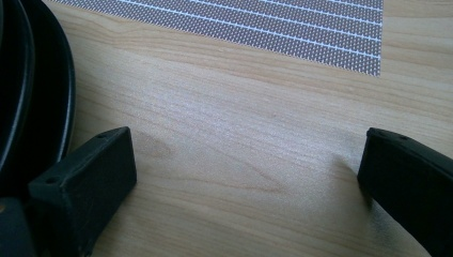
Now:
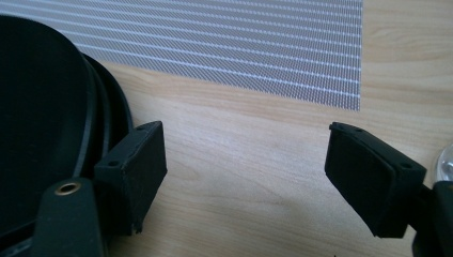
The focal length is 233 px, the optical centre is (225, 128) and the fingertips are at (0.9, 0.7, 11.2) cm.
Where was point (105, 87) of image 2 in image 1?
[33, 35]
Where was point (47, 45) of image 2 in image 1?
out of view
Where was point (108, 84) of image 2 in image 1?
[48, 30]
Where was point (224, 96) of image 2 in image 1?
[209, 52]
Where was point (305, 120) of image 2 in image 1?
[310, 85]
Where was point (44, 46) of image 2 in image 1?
out of view
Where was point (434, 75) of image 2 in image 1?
out of view
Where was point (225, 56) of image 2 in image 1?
[213, 1]
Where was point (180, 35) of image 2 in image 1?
out of view
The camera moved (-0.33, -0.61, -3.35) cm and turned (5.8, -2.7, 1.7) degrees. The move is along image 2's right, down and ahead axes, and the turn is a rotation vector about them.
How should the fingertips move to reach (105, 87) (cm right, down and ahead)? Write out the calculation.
Match in image 1: (33, 35)
Lens distortion: small
With the camera's turn undone = (33, 35) rotated by (-5.8, 2.7, -1.7) degrees = (54, 69)
Disparity in x = 54 - 105 = -51 px
Pixels from centre = 54 - 225 = -171 px
Depth = (focal length · move right - pixels from centre · move ahead) / disparity = (233 · (-0.33) - (-171) · (-3.35)) / (-51) = (-76.89 - 572.85) / (-51) = -649.74 / (-51) = 12.7 cm
Right of the camera = (x - centre x) · depth / focal length = (105 - 225) · 12.7 / 233 = -6.5 cm
Down from the camera = (y - centre y) · depth / focal length = (87 - 128) · 12.7 / 233 = -2.2 cm
Offset = (right, down, depth) - fingertips = (-6.5, -2.2, 12.7) - (0.9, 0.7, 11.2) = (-7.4, -2.9, 1.5) cm
Would closing now pinch that exact spot? no
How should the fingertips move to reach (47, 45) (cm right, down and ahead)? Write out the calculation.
Match in image 1: out of view, so can't triangulate
Depth ≈ 14.0 cm
Right of the camera = (x - centre x) · depth / focal length = (47 - 225) · 14.0 / 233 = -10.7 cm
Down from the camera = (y - centre y) · depth / focal length = (45 - 128) · 14.0 / 233 = -5.0 cm
Offset = (right, down, depth) - fingertips = (-10.7, -5.0, 14.0) - (0.9, 0.7, 11.2) = (-11.6, -5.7, 2.8) cm
Would closing now pinch that exact spot? no
